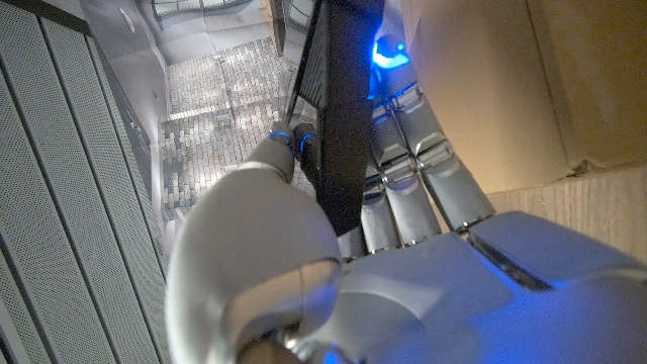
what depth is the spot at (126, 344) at It's about 49.0 in away.
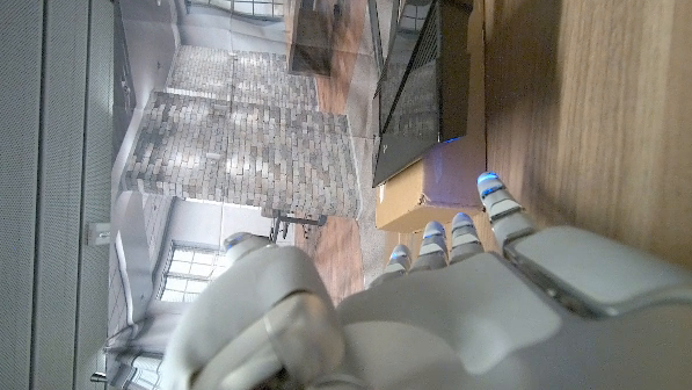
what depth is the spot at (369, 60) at It's about 30.1 in away.
